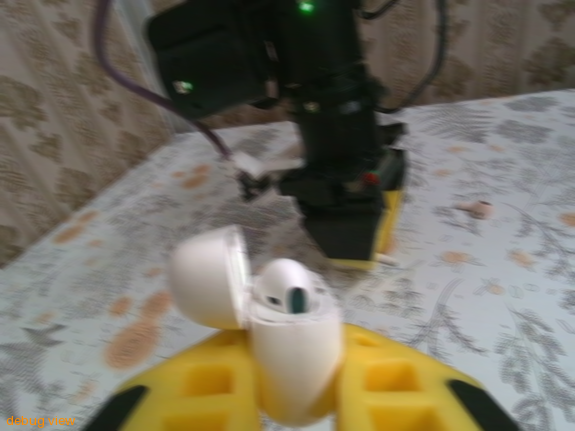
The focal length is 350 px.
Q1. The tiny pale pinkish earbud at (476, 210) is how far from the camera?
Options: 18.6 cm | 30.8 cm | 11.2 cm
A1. 30.8 cm

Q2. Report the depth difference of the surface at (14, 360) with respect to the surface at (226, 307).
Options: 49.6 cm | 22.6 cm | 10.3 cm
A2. 22.6 cm

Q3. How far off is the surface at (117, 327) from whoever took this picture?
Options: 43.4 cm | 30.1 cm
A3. 30.1 cm

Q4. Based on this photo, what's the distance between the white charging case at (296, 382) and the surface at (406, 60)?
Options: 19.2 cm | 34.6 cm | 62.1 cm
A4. 62.1 cm

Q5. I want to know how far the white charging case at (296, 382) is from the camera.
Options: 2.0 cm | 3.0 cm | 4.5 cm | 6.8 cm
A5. 6.8 cm

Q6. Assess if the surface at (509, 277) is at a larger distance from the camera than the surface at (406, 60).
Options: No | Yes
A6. No

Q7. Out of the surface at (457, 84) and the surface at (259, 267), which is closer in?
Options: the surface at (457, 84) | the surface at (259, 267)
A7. the surface at (259, 267)

